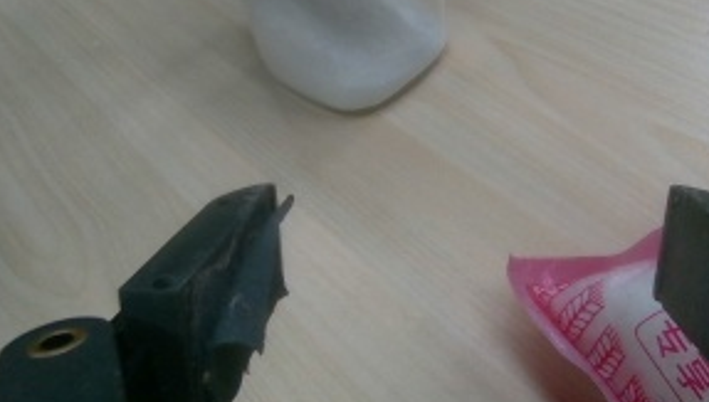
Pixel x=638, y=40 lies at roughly 22.7cm from the camera.
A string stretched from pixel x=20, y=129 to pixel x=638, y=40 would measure 28.4cm.
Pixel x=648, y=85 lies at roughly 21.0cm from the camera.
